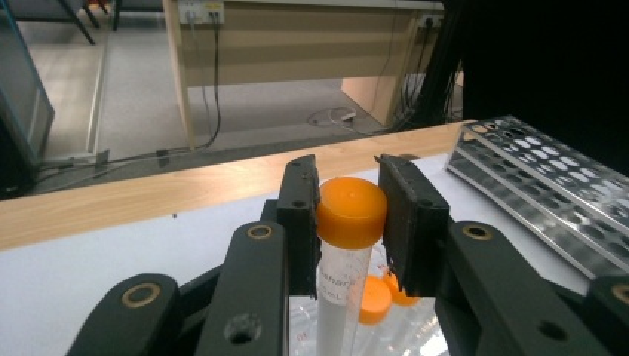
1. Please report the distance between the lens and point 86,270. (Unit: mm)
around 277 mm
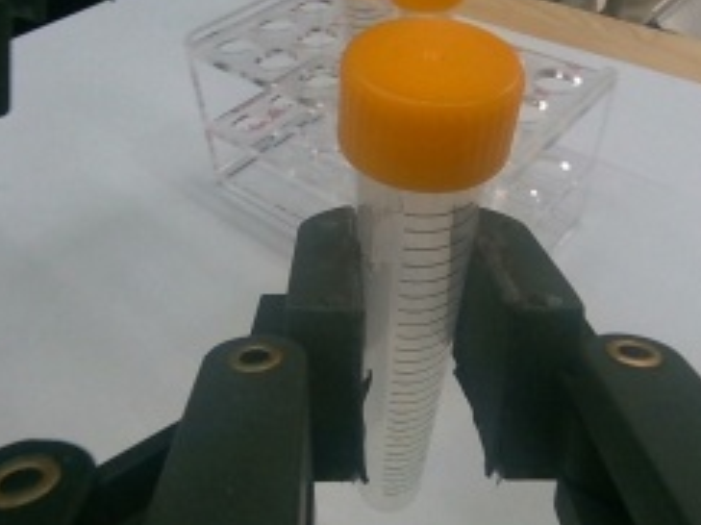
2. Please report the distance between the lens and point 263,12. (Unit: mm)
around 282 mm
